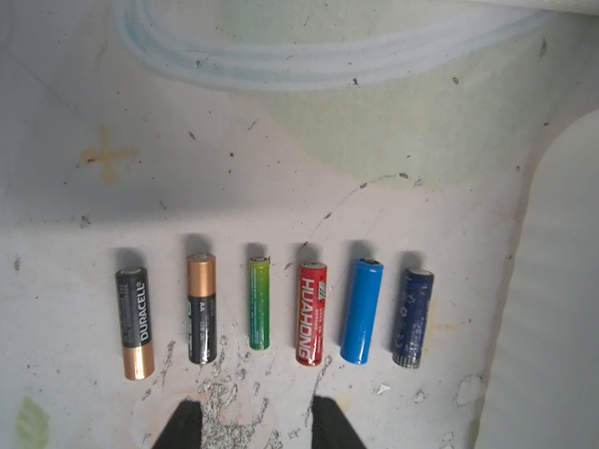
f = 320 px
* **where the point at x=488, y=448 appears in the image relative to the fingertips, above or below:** below
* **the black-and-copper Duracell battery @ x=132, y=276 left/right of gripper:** left
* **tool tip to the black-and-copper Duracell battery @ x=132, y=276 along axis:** 5.6 centimeters
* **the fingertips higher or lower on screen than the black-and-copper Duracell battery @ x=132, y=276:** lower
